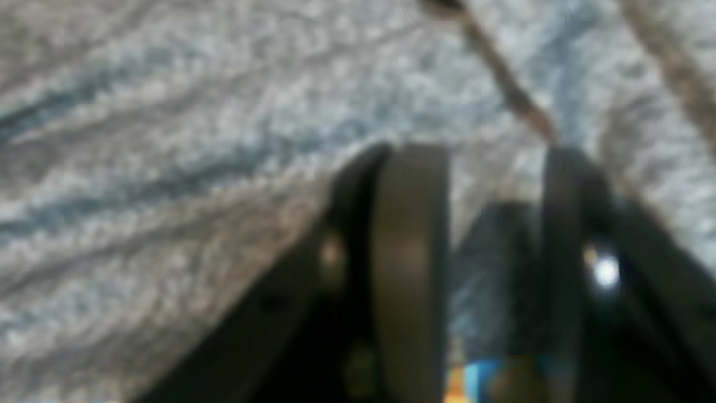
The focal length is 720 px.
What's the distance to the spot at pixel x=300, y=278 from the camera position?
Answer: About 3.5 inches
Range to the spot at pixel x=251, y=148?
Answer: About 5.6 inches
Quick one: the spot at pixel x=106, y=171 or the spot at pixel x=476, y=247, which is farther out from the camera?
Answer: The spot at pixel x=106, y=171
camera distance: the spot at pixel x=305, y=108 less than the spot at pixel x=406, y=196?
Answer: No
At what distance from the camera does the spot at pixel x=204, y=194 appear?
Answer: About 5.8 inches
